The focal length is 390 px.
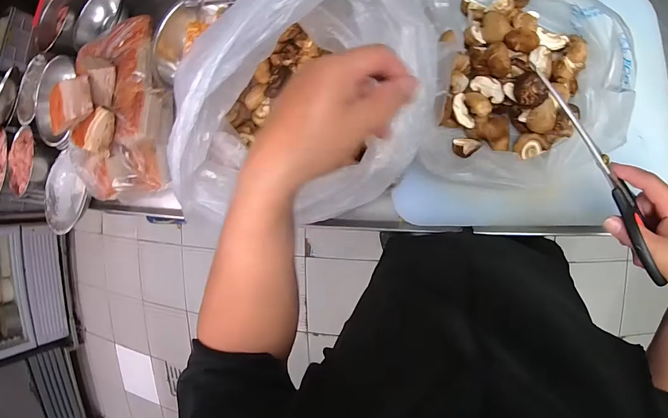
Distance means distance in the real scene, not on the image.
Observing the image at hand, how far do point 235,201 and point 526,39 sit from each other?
348mm

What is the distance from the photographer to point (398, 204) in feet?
1.54

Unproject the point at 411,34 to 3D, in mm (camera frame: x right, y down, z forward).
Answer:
(68, -163, 328)

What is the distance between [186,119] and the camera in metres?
0.33

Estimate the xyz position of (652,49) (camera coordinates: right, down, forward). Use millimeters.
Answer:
(432, -221, 363)

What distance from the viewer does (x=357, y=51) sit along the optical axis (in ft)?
0.79

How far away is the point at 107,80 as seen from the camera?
1.673 ft

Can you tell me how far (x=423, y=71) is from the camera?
33.5cm

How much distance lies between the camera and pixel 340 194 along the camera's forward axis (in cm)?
40.0

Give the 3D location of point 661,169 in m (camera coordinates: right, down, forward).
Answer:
(0.433, -0.048, 0.377)

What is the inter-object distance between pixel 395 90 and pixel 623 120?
0.873 ft

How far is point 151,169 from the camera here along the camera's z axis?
1.805ft

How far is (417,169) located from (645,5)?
16.94 inches

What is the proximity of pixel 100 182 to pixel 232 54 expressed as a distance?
1.241 feet

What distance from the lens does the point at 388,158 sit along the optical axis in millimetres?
379

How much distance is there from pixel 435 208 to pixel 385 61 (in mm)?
237

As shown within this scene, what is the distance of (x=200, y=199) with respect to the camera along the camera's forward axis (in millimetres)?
418
